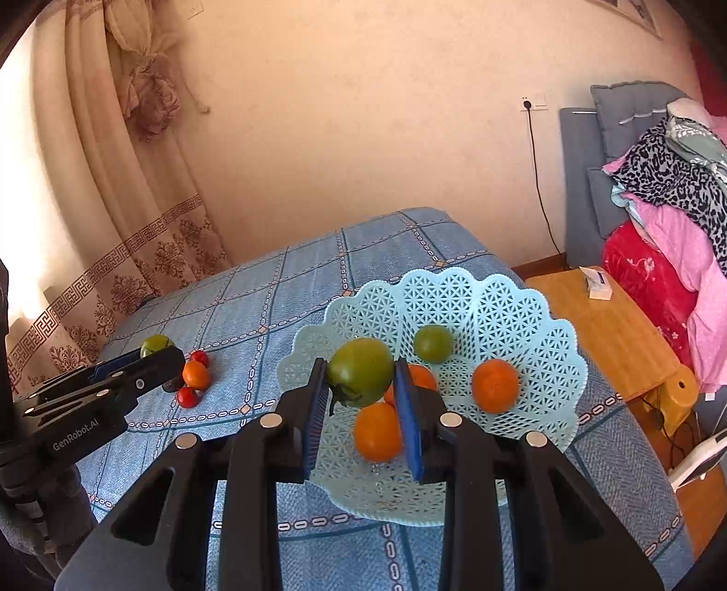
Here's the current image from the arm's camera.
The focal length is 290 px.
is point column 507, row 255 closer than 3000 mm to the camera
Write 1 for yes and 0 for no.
1
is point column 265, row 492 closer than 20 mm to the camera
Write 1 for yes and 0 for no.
0
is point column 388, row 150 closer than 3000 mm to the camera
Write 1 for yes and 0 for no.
1
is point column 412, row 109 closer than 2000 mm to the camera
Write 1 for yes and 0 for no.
1
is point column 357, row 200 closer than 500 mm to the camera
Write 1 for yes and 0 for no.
0
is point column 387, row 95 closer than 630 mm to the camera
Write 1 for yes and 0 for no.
0
